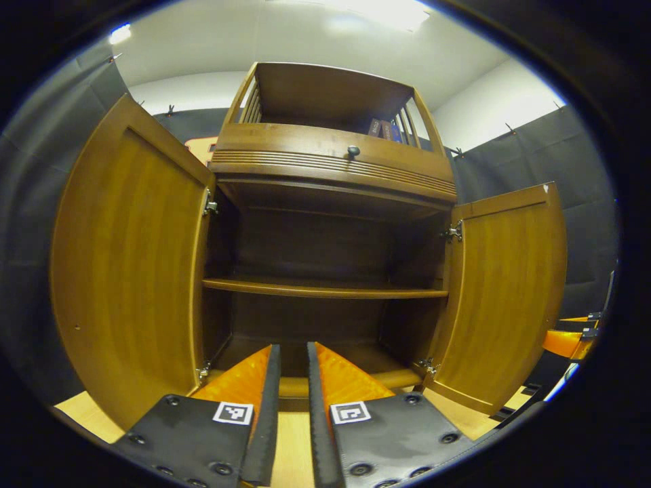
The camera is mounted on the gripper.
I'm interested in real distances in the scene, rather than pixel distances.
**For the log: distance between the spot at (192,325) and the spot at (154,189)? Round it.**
I'd say 12 in.

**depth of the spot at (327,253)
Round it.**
The spot at (327,253) sits about 28 in away.

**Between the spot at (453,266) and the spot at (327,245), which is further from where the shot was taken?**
I'd go with the spot at (327,245).

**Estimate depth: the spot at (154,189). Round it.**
It's 9 in away.

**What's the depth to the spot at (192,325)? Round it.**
13 in.

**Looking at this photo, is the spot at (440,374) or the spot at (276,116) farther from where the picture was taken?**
The spot at (276,116) is farther.

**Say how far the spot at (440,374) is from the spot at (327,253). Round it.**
Around 21 in.

